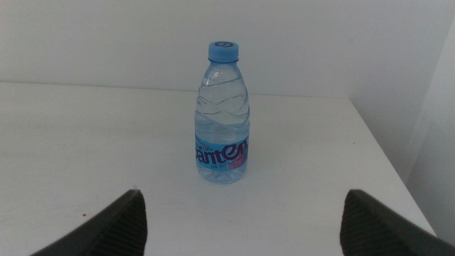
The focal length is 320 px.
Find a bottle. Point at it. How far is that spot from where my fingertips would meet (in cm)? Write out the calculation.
Where the fingertips would meet: at (245, 213), depth: about 11.9 cm
Bottle: at (222, 116), depth: about 34.5 cm
Forward = object depth - fingertip depth = 34.5 - 11.9 = 22.6 cm
Right of the fingertips: about -1.2 cm
Down from the fingertips: about -4.3 cm
Distance = sqrt(forward^2 + right^2 + down^2) = sqrt(22.6^2 + (-1.2)^2 + (-4.3)^2) = 23.0 cm
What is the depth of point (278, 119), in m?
0.550
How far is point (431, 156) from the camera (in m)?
0.591
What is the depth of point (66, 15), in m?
0.587
